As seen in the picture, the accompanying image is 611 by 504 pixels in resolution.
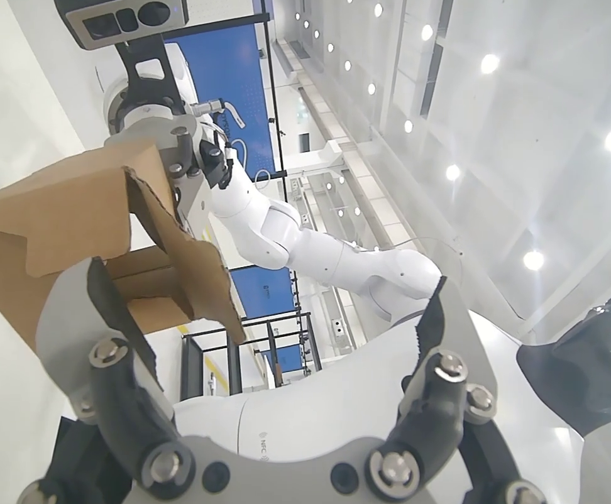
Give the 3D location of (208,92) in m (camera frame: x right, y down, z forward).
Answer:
(-0.851, -1.406, 2.613)

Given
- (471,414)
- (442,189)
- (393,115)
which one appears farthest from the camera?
(393,115)

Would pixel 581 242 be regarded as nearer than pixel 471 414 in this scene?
No

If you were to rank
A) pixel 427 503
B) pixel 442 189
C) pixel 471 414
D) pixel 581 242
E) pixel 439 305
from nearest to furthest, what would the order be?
1. pixel 427 503
2. pixel 471 414
3. pixel 439 305
4. pixel 581 242
5. pixel 442 189

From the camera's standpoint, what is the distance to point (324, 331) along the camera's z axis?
5.501 meters

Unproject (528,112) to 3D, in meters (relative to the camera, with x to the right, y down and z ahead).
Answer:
(2.726, -1.711, 3.780)

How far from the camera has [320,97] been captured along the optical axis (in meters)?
7.298

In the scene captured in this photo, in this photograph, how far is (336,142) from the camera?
22.420 ft

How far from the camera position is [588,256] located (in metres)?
3.456

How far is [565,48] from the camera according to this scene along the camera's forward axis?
323.3cm

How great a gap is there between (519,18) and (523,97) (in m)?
0.888

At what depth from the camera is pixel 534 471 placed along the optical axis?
31.3cm

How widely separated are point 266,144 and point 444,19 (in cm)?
366.8

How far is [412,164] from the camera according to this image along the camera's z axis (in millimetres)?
5710

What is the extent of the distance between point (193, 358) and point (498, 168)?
454.6 centimetres

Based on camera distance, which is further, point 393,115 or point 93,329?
point 393,115

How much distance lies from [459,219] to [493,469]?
5.552 m

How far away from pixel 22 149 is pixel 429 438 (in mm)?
517

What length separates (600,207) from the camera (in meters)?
3.271

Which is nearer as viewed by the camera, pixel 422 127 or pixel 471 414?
pixel 471 414

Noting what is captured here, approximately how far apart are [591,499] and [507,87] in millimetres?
4955

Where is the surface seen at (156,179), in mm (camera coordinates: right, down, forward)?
(-77, -38, 152)

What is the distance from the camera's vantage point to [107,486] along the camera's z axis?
2.50 inches
